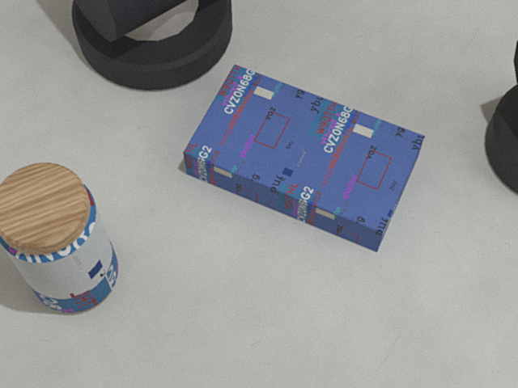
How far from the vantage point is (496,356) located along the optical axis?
2.009 feet

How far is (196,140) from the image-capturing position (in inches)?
25.79

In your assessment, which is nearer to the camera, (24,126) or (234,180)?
(234,180)

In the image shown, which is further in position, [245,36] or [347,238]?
[245,36]

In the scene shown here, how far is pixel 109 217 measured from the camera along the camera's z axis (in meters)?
0.665

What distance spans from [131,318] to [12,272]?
3.99 inches

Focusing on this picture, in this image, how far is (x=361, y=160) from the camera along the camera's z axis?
2.120 feet

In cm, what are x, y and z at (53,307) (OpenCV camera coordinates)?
(-15.2, 8.4, 61.8)

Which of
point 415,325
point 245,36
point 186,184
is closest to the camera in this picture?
point 415,325

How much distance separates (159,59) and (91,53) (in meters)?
0.058

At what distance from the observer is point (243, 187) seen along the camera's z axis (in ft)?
2.157

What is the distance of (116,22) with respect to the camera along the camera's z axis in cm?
62.6

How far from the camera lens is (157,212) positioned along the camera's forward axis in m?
0.667

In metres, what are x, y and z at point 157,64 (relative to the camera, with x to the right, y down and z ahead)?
(-0.084, -0.108, 0.691)

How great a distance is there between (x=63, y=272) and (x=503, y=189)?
1.164ft

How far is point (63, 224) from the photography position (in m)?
0.527

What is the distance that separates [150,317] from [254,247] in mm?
96
